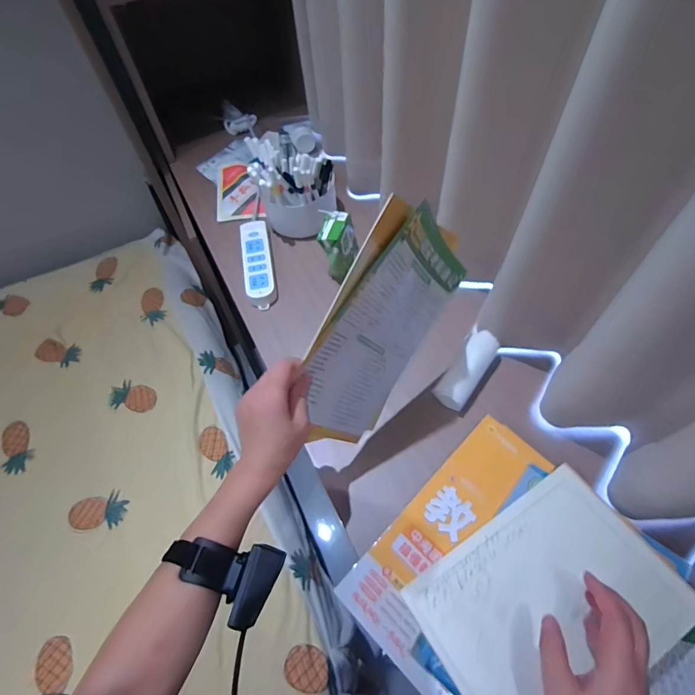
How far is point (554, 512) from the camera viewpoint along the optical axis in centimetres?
49.5

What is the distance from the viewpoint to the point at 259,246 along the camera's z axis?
806 mm

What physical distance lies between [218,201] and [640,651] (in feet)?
3.075

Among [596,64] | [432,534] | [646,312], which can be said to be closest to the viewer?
[596,64]

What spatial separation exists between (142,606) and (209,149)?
0.972 m

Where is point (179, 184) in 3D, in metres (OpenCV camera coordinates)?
(-0.396, -0.385, 0.995)

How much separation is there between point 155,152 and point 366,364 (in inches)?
33.93

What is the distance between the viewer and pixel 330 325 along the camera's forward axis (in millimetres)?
436

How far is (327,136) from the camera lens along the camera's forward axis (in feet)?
3.122

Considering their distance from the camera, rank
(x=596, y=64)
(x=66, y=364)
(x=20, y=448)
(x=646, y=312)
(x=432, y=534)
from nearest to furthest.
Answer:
(x=596, y=64) → (x=646, y=312) → (x=432, y=534) → (x=20, y=448) → (x=66, y=364)

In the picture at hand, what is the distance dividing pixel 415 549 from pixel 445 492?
7.8 centimetres

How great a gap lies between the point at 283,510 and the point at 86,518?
1.449ft

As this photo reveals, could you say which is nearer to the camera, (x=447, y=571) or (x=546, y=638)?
(x=546, y=638)

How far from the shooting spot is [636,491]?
0.507m

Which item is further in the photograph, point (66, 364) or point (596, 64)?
point (66, 364)

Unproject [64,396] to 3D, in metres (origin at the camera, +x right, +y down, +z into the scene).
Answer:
(-0.753, 0.130, 1.126)

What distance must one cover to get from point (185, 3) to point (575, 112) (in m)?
1.204

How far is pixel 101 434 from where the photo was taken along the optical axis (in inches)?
41.65

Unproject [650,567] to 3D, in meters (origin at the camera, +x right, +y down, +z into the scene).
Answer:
(0.314, 0.228, 0.438)

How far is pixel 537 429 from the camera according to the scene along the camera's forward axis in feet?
2.021

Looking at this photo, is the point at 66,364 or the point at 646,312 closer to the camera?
the point at 646,312

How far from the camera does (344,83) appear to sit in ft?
2.387

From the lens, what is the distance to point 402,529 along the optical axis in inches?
20.17
